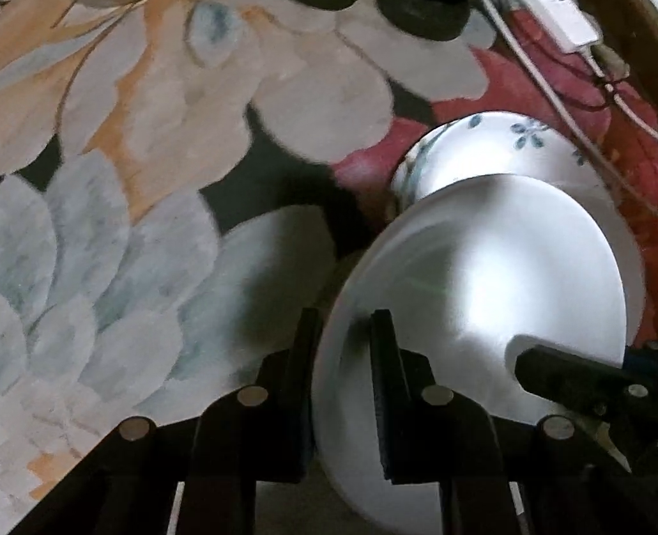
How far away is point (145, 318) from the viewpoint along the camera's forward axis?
8.66 inches

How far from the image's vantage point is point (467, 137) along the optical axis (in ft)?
0.784

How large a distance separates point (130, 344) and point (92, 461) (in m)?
0.172

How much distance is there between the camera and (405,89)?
28.9 centimetres

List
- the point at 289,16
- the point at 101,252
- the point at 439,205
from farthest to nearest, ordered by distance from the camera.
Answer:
the point at 289,16 → the point at 101,252 → the point at 439,205

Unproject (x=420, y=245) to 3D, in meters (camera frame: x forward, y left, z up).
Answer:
(0.130, -0.030, 0.007)

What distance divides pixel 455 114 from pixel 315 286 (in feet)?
0.607

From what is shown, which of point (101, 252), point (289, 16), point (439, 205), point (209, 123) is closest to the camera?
point (439, 205)

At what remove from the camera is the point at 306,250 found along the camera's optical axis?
9.84 inches

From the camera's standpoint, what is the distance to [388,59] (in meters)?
0.291

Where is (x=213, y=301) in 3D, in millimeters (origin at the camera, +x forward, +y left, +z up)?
(231, 70, -21)

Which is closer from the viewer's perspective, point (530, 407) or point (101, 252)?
point (530, 407)

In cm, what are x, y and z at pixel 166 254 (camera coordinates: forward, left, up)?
(22.9, 10.0, 0.6)

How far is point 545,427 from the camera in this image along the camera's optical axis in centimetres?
6.6

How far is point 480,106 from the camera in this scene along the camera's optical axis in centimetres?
30.5

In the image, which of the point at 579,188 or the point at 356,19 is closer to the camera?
the point at 579,188

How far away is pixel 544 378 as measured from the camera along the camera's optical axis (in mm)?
118

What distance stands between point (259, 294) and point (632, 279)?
229 mm

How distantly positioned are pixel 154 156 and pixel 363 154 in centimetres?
14.5

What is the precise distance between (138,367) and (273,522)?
0.424 ft

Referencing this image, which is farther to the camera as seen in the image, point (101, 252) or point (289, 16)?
point (289, 16)

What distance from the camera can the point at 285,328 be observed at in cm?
23.9

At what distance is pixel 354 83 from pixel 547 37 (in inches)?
11.18
